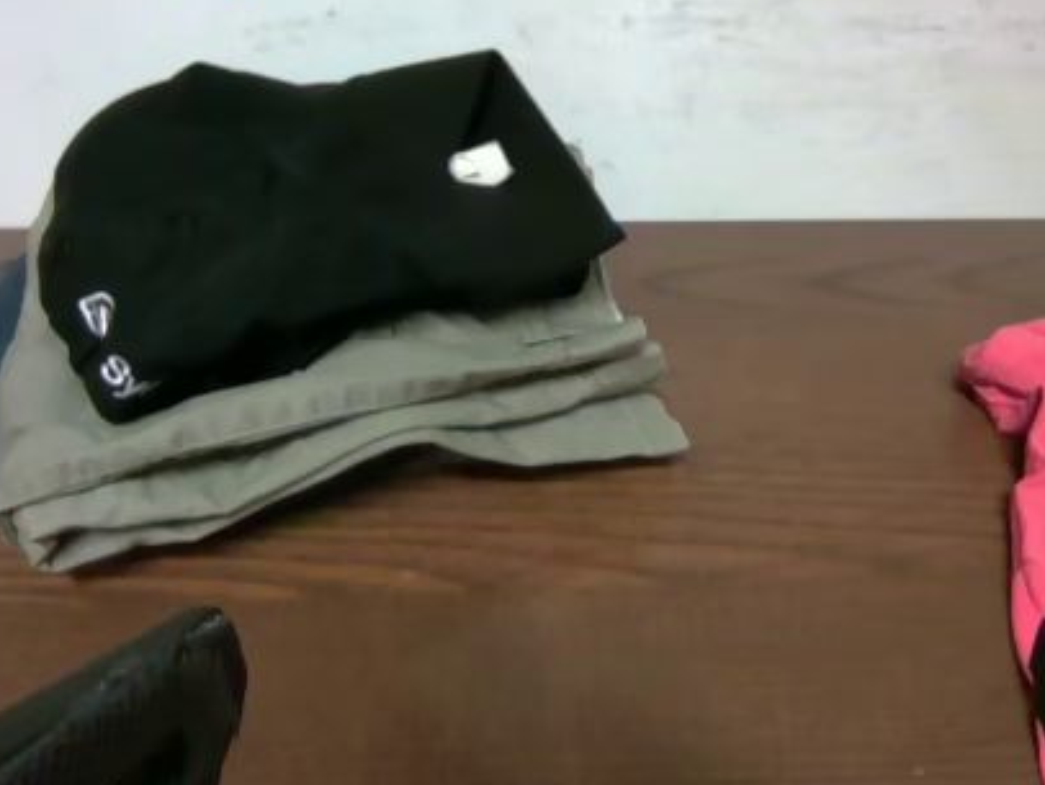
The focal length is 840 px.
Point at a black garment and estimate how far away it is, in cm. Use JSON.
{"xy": [271, 222], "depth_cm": 33.3}
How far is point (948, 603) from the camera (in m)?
0.315
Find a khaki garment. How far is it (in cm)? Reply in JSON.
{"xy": [513, 387], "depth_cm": 35.8}
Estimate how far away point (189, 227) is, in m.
0.334
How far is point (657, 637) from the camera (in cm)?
29.9
